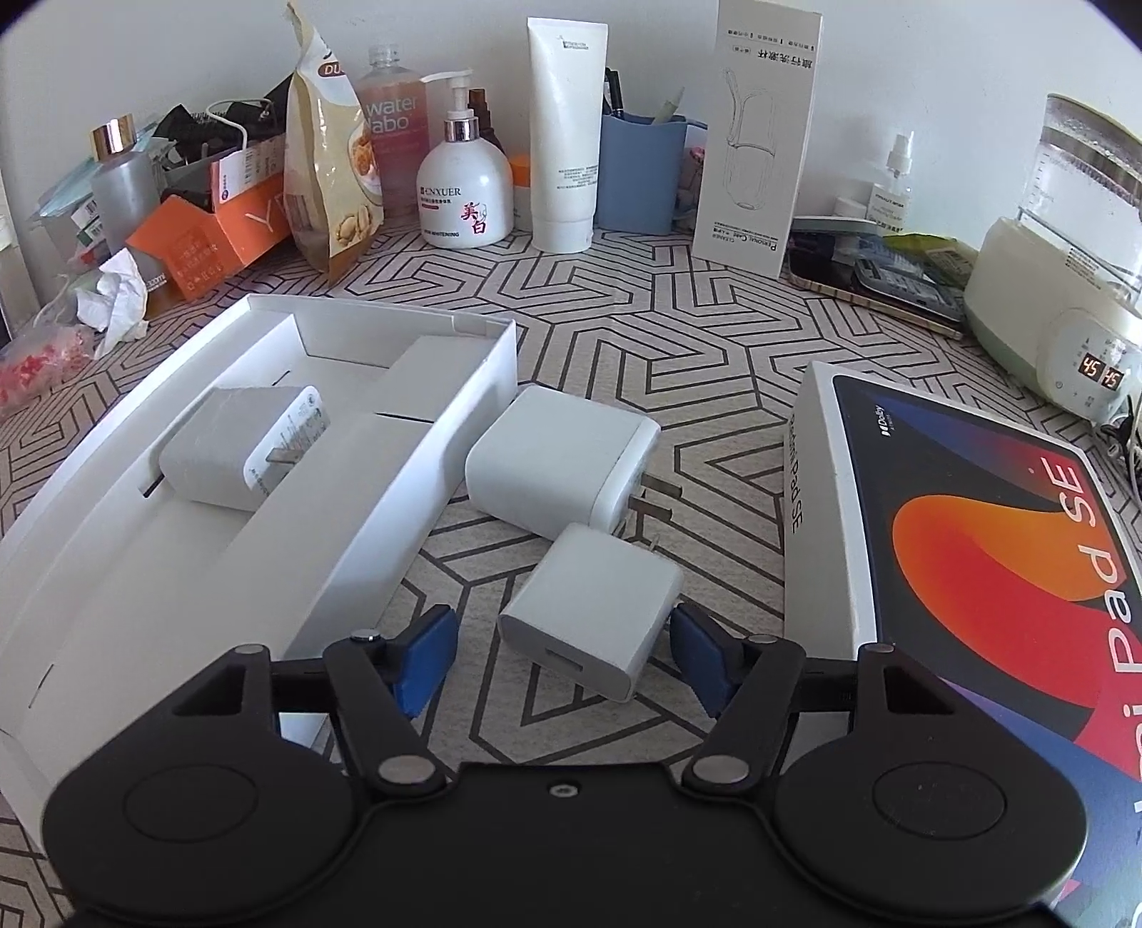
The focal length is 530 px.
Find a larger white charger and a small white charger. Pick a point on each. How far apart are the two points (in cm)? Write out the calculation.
Larger white charger: at (560, 457), depth ≈ 18.3 cm
Small white charger: at (592, 614), depth ≈ 14.2 cm
Gap in the image plane ≈ 4.6 cm
Depth gap = 18.3 − 14.2 = 4.1 cm
Distance = √(gap in the image plane² + depth gap²) = √(4.6² + 4.1²) = 6.2 cm
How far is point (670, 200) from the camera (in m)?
0.39
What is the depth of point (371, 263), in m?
0.38
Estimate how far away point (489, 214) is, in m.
0.37
